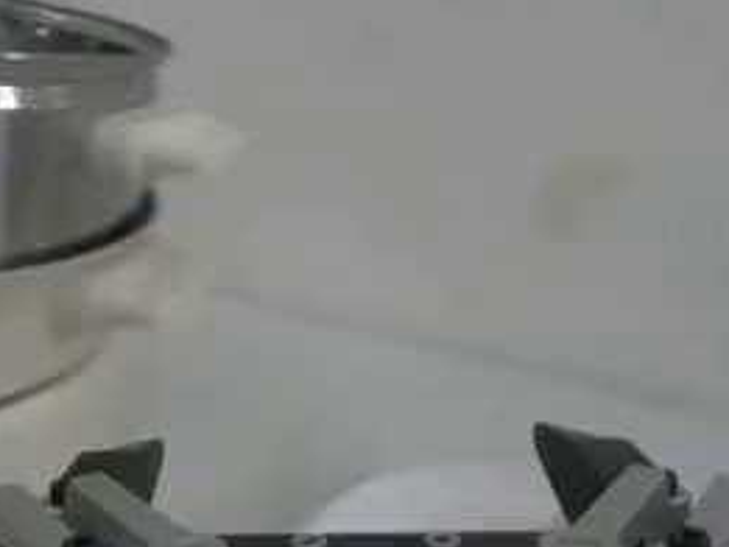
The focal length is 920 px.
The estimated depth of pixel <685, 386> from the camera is 684 millimeters.
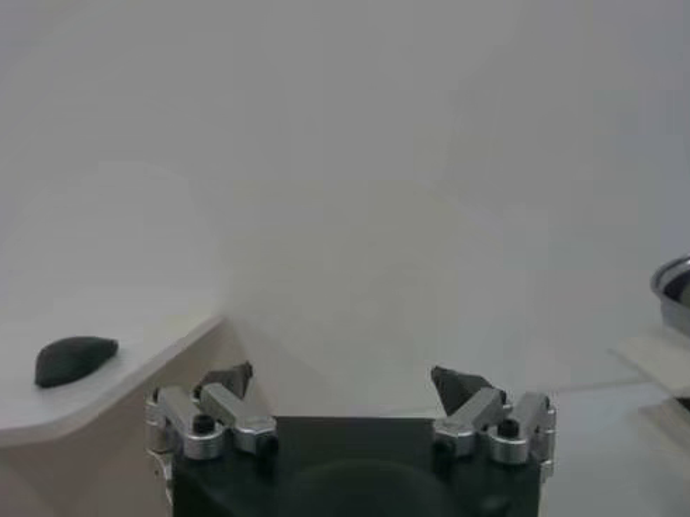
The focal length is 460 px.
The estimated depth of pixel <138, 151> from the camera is 662 millimeters.
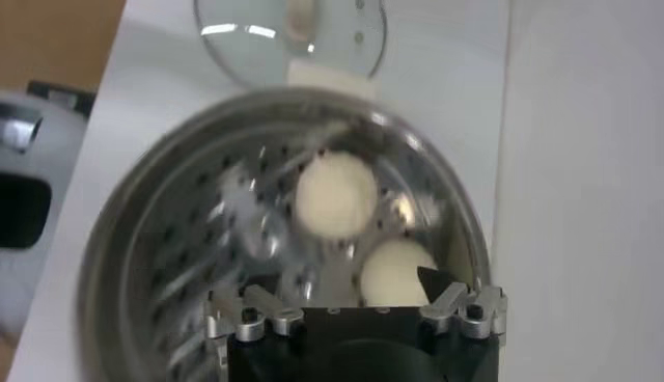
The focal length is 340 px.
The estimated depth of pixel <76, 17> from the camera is 1084 millimeters.
